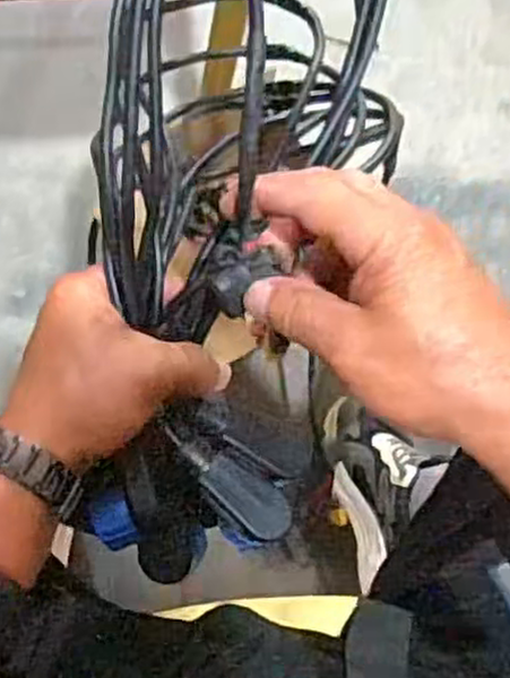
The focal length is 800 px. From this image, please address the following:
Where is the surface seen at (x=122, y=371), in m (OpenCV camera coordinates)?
(-0.062, 0.015, 0.360)

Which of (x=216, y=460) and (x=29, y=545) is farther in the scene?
(x=216, y=460)

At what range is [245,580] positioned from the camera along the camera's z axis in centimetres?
80.7

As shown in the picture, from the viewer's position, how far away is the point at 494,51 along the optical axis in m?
0.969

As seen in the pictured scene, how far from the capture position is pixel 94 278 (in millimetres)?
382

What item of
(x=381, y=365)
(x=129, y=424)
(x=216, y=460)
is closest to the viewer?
(x=381, y=365)

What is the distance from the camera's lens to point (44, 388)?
352mm

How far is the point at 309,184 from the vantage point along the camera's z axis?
333mm

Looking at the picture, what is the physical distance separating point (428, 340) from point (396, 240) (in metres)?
0.041

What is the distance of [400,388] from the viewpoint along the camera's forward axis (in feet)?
1.028

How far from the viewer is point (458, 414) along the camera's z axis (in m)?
0.307

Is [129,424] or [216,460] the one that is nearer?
[129,424]

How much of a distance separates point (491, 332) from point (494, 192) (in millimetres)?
644

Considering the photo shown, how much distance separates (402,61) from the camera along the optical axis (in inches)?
36.40

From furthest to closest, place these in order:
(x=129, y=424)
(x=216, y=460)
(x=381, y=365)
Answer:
(x=216, y=460), (x=129, y=424), (x=381, y=365)

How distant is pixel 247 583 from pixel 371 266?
0.563 m

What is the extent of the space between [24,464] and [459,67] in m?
0.789

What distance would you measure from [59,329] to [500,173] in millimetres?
703

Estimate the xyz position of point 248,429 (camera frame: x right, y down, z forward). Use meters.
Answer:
(-0.010, 0.097, 0.841)

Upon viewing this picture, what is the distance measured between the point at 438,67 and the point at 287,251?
2.172 feet

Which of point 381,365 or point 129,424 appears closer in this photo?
point 381,365

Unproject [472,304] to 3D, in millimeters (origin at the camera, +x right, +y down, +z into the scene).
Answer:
(80, -12, 318)

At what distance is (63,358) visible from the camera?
0.357 meters
